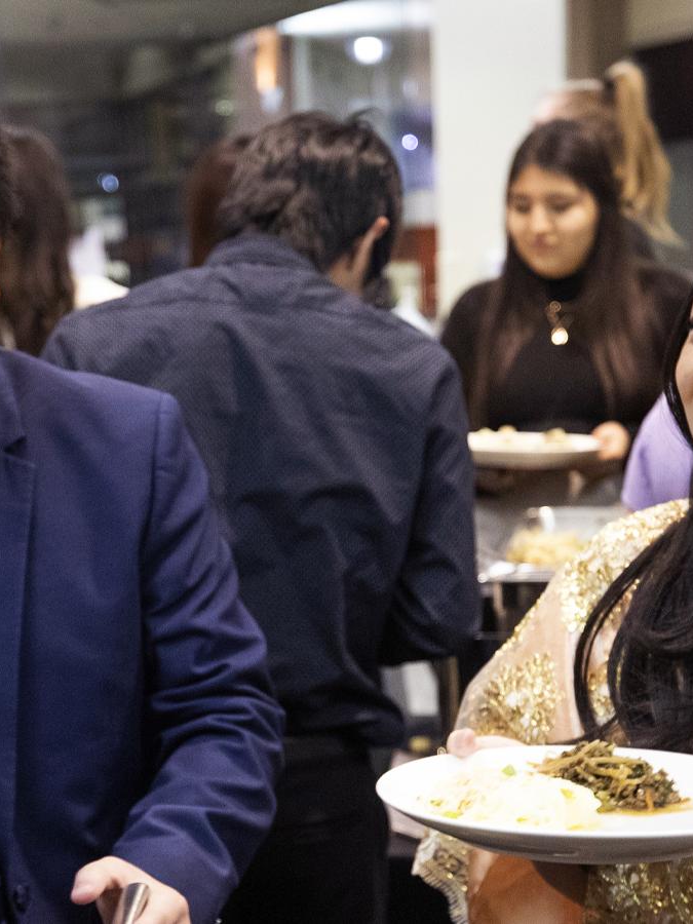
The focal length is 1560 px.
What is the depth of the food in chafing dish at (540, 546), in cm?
314.6
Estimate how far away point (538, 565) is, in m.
2.97
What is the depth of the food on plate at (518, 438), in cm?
359.6
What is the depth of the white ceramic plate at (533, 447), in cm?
348.4
